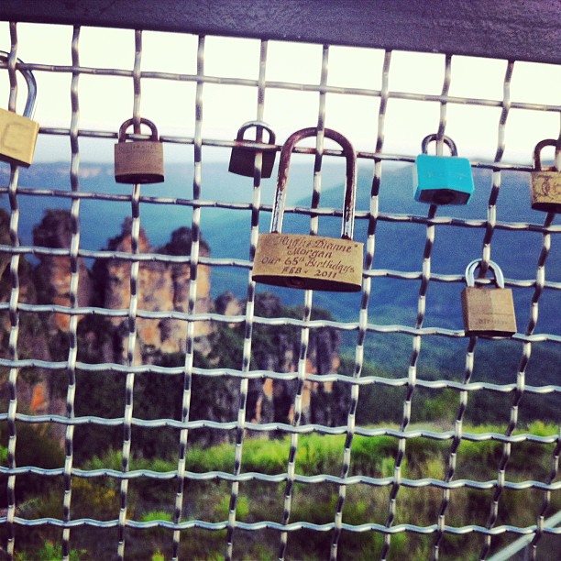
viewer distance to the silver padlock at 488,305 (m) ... 0.700
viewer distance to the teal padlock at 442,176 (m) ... 0.676
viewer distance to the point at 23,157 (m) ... 0.681
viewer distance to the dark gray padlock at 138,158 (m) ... 0.687
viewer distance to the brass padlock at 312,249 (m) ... 0.651
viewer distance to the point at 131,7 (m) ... 0.691
